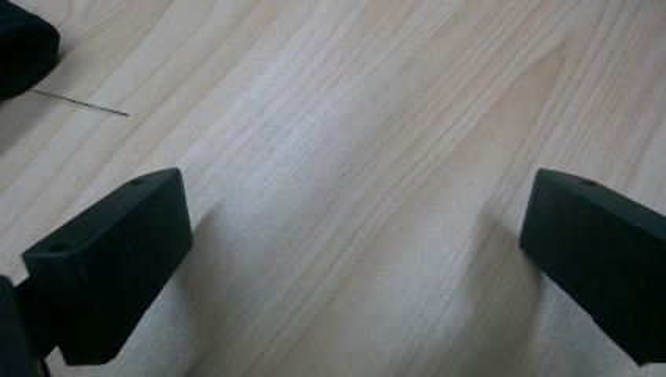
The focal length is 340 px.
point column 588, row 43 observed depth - 5.0 inches
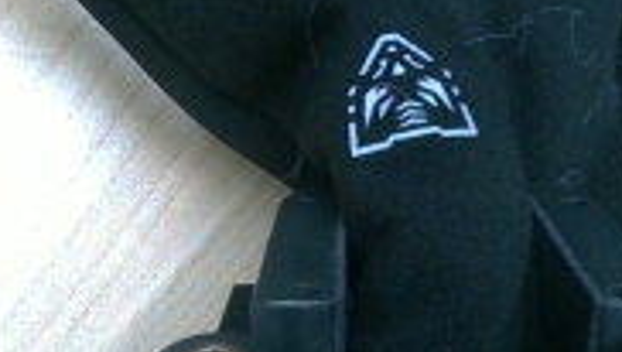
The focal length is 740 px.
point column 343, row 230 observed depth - 3.7 inches
